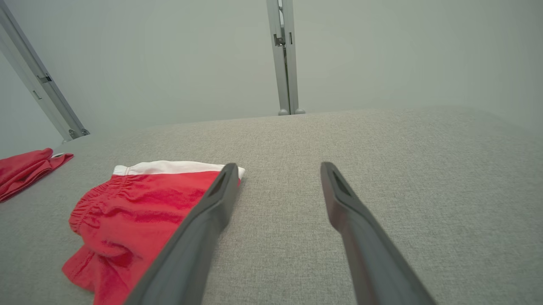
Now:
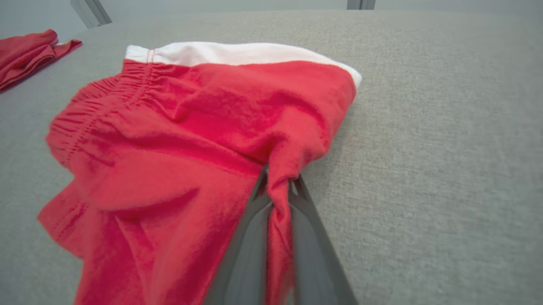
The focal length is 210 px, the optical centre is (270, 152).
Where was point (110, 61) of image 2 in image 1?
[105, 169]
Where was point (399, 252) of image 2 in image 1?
[290, 254]
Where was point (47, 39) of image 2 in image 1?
[45, 155]
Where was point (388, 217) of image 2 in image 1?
[285, 239]
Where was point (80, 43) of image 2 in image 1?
[72, 155]
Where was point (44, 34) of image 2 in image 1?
[43, 152]
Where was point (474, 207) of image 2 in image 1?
[324, 225]
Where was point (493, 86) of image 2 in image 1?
[341, 161]
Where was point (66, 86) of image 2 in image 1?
[70, 192]
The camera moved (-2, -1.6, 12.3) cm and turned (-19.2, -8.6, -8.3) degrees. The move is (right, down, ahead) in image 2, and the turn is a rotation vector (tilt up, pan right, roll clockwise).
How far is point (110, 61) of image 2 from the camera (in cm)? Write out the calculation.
Same point in image 1: (105, 169)
Lens distortion: small
Corrected for the turn = (105, 169) rotated by (19.2, 8.6, 8.3) degrees = (149, 78)
Parallax in x = 149 - 110 = 39 px
Pixels from centre = 149 - 270 = -121 px
Depth = (focal length * move right - pixels from centre * move ahead) / parallax = (210 * (-2) - (-121) * 12.3) / 39 = (-420 - (-1488.3)) / 39 = 1068.3 / 39 = 27.4 cm
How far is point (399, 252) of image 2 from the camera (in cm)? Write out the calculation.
Same point in image 1: (290, 254)
Lens distortion: small
Corrected for the turn = (290, 254) rotated by (19.2, 8.6, 8.3) degrees = (310, 182)
Parallax in x = 310 - 399 = -89 px
Pixels from centre = 310 - 270 = 40 px
Depth = (focal length * move right - pixels from centre * move ahead) / parallax = (210 * (-2) - 40 * 12.3) / (-89) = (-420 - 492) / (-89) = -912 / (-89) = 10.2 cm
